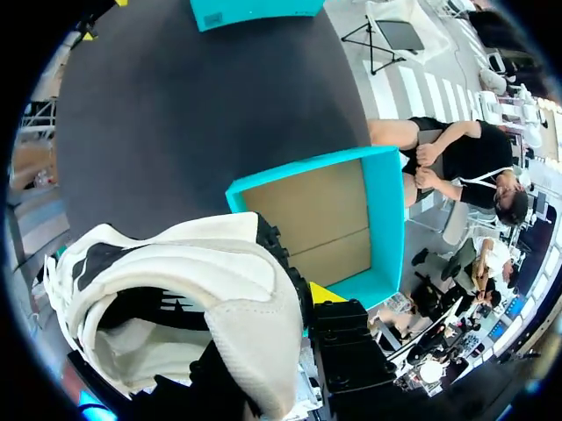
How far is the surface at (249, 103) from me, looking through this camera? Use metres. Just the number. 0.326
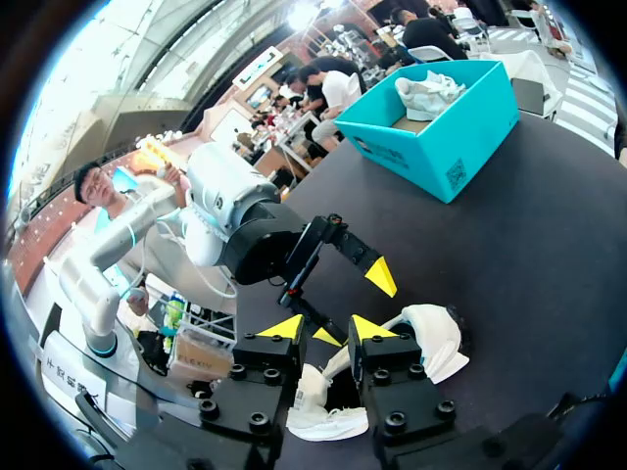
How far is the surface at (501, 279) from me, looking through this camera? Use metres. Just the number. 0.190
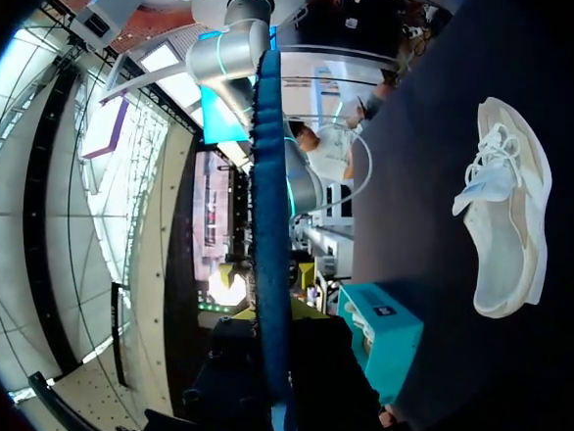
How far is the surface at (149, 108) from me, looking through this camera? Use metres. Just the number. 3.866
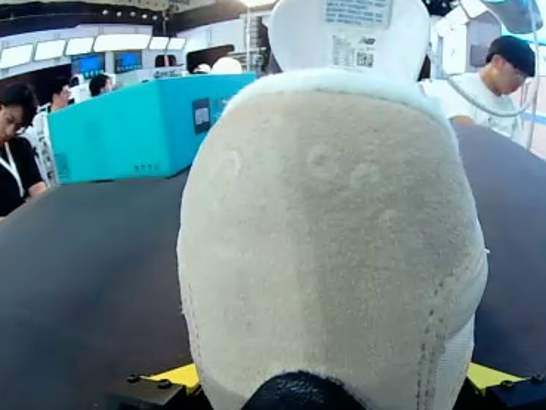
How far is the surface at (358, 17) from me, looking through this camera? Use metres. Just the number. 0.129
